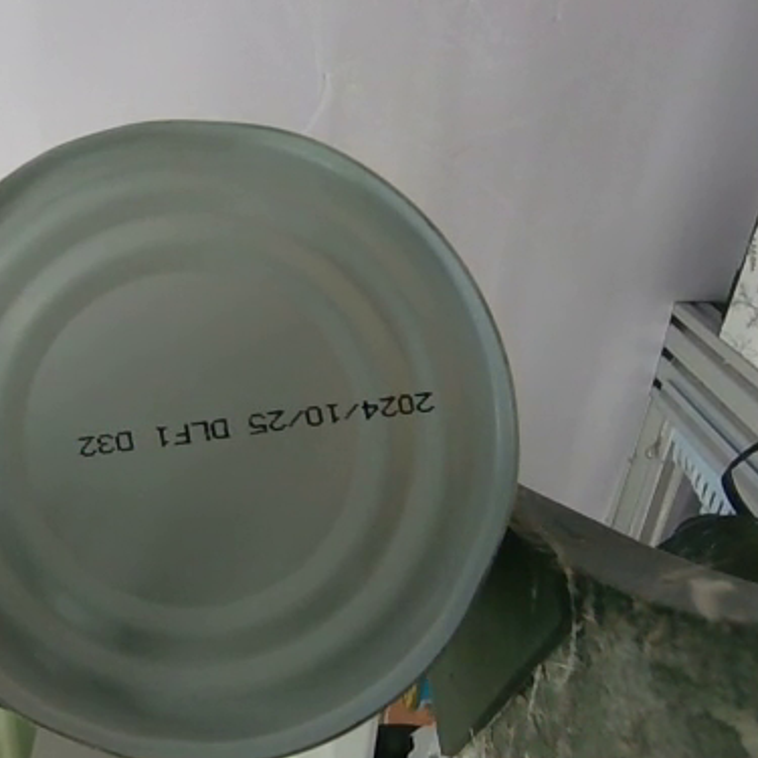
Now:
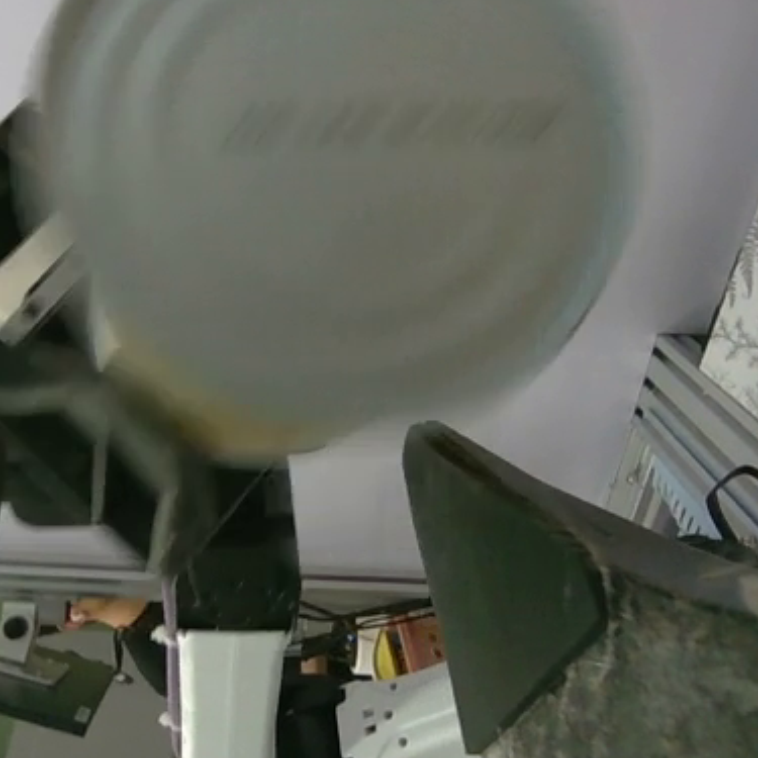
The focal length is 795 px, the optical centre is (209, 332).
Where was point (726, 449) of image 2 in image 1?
[749, 421]
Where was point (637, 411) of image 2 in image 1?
[656, 383]
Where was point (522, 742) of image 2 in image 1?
on the gripper
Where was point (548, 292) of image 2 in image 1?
moved
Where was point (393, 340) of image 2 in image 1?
moved
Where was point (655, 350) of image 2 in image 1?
[673, 319]
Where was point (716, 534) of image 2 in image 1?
[732, 512]
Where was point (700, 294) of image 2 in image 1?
[719, 257]
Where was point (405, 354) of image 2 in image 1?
moved
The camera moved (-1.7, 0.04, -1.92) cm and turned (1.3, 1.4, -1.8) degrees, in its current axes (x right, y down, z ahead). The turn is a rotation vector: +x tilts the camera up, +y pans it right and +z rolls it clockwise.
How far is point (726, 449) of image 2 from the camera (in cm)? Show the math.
Same point in image 1: (749, 421)
Lens distortion: too large to triangulate
Estimated depth ≈ 59.0 cm
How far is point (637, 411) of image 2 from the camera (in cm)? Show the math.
Same point in image 1: (656, 383)
Lens distortion: small
Corrected for the turn = (656, 383) rotated by (-1.3, -1.4, 1.8) degrees = (630, 414)
Shift in x = 630 - 637 = -7 px, too small to triangulate
Estimated depth ≈ 72.2 cm
